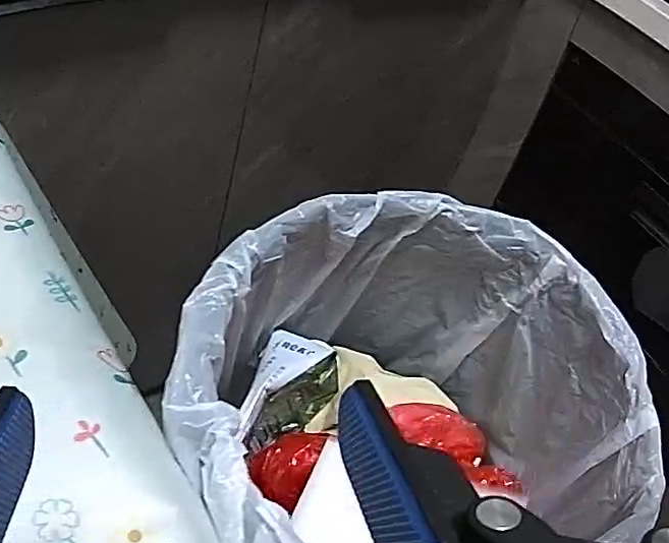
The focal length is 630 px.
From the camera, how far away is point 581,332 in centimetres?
35.2

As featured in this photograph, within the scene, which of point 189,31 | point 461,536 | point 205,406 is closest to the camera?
point 461,536

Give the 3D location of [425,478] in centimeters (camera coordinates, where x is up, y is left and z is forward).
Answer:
(-3.2, -1.5, 9.3)

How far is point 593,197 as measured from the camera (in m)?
0.949

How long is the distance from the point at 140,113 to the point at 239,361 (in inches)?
12.34

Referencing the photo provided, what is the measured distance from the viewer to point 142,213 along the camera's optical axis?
66.4cm

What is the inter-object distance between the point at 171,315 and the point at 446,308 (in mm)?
529

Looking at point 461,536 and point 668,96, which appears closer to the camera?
point 461,536

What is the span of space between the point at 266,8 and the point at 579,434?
47.0 cm

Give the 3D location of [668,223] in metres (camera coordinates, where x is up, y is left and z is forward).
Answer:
(0.062, -0.517, 0.860)

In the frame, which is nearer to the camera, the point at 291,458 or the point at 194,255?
the point at 291,458

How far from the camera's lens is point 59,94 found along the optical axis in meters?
0.487

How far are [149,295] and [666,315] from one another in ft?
2.341

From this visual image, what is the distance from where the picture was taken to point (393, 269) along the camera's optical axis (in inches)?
15.24

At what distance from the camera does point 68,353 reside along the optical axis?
234mm

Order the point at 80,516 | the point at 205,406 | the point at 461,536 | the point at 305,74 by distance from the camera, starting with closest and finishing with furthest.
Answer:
1. the point at 461,536
2. the point at 80,516
3. the point at 205,406
4. the point at 305,74

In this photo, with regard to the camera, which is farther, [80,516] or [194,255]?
[194,255]

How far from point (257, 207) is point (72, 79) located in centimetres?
34.7

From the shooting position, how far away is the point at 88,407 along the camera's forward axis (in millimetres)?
220

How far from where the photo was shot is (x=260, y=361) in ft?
1.242

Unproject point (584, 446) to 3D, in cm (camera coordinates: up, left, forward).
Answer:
(-10.1, -15.0, 33.7)

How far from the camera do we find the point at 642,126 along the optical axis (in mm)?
836

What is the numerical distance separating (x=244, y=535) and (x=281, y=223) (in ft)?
0.508
